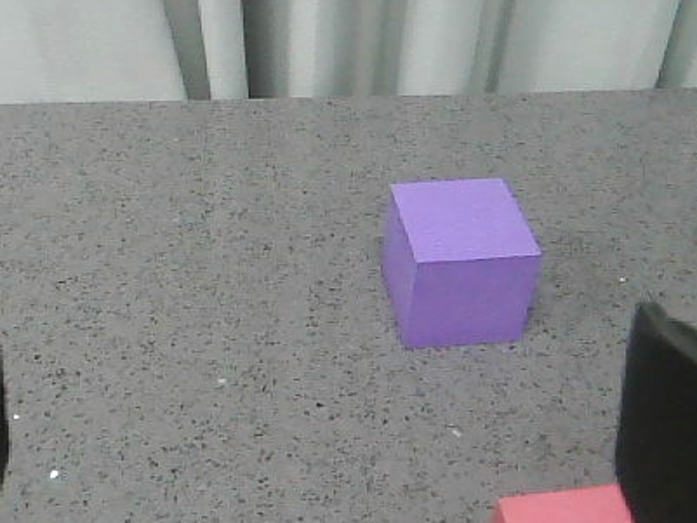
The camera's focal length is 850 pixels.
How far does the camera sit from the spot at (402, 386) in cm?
41.8 cm
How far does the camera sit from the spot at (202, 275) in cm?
46.6 cm
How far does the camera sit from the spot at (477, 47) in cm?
62.7 cm
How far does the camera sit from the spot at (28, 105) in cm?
57.9 cm
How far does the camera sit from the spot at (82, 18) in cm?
54.8 cm
